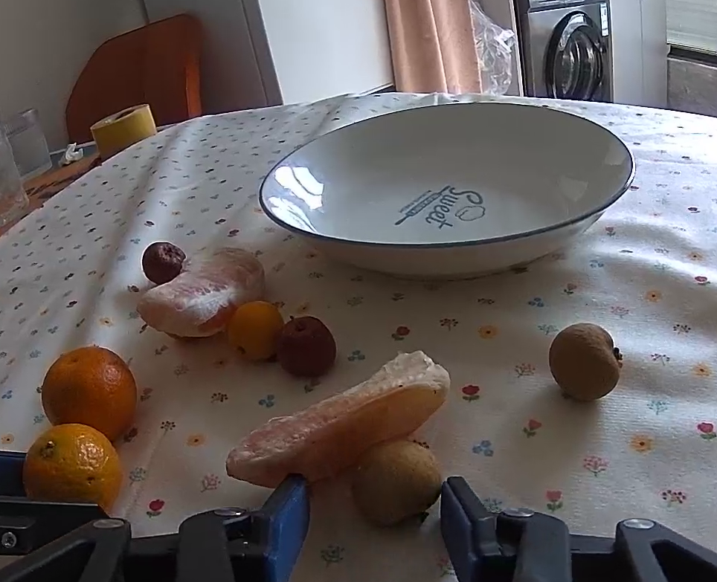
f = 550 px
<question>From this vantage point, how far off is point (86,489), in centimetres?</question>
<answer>approx. 17.1 cm</answer>
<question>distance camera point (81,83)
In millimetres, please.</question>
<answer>approx. 1281 mm</answer>
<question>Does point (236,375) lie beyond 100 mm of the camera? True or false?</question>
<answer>true</answer>
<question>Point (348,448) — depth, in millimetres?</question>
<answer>approx. 163 mm</answer>
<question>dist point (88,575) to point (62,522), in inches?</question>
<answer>approx. 4.1 in</answer>
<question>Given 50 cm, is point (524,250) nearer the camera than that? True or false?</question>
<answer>true</answer>
